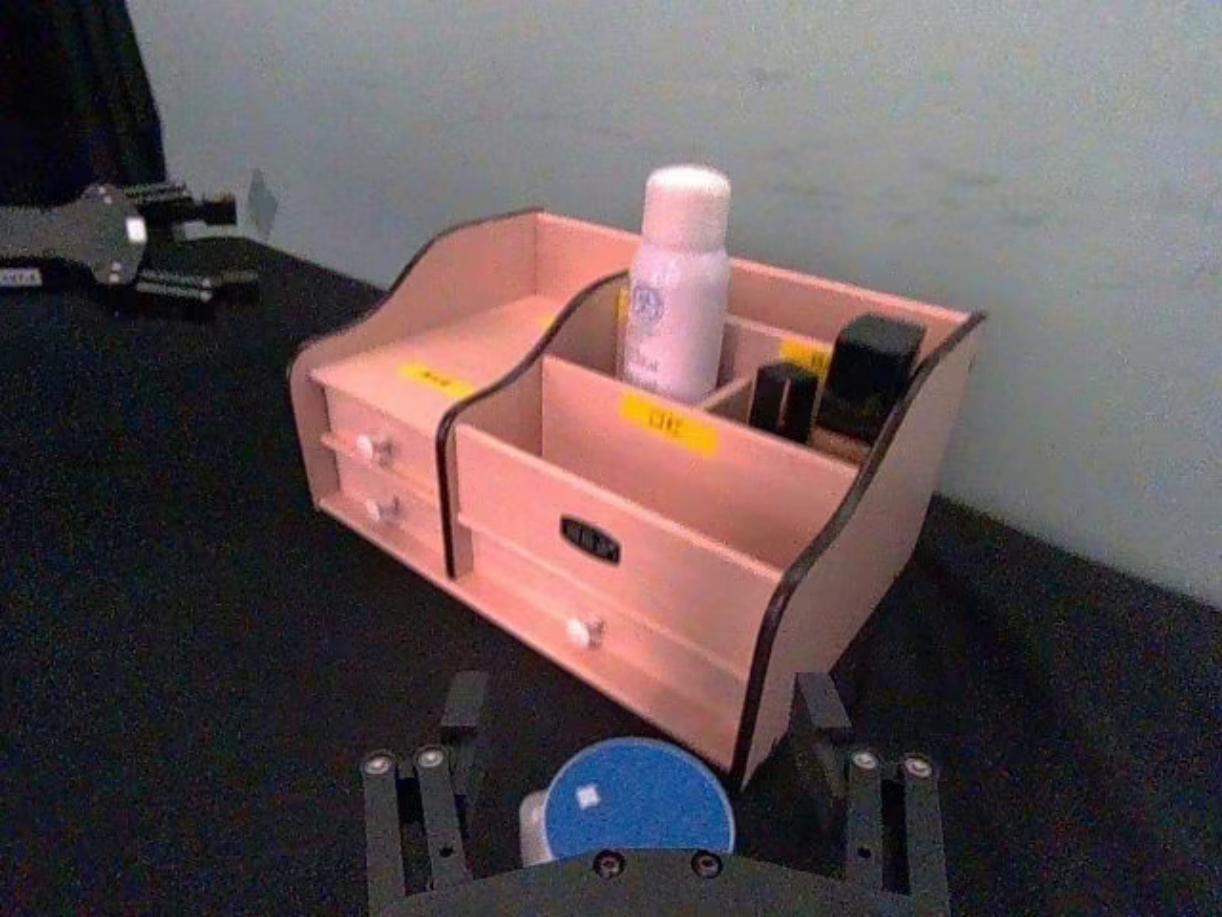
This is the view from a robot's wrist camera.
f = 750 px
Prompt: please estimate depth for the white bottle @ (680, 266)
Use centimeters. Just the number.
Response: 31.2

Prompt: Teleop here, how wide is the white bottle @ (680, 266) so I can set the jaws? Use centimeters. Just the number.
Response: 4.1

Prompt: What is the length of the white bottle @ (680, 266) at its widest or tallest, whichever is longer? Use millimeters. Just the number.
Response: 97

